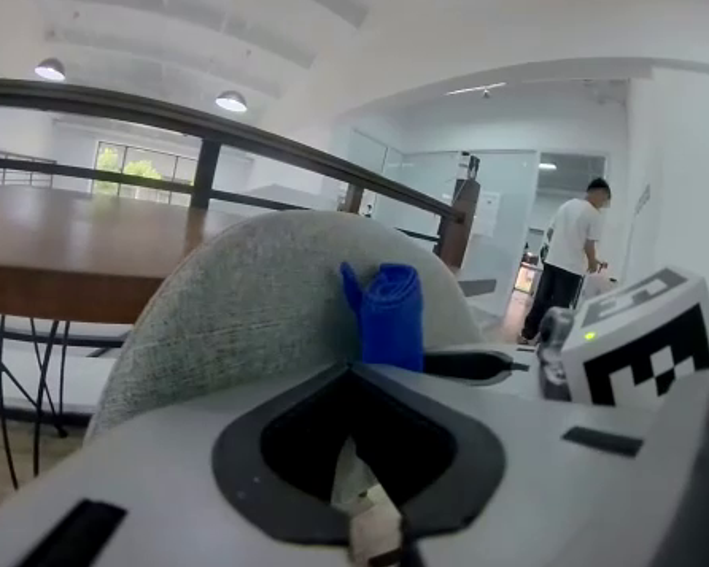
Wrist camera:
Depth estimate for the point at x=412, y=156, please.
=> 4.089 m
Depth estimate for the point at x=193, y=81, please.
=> 3.385 m
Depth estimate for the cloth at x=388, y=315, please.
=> 0.135 m
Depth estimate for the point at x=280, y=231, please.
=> 0.115 m
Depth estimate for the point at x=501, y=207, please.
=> 3.030 m
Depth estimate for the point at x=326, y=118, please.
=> 2.870 m
